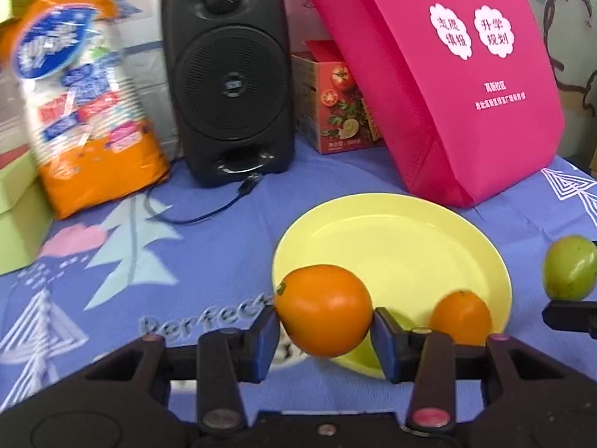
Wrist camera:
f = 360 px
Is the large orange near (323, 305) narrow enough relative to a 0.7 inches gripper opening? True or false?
false
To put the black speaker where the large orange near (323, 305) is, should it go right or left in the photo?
right
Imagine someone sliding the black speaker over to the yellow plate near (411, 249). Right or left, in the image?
right
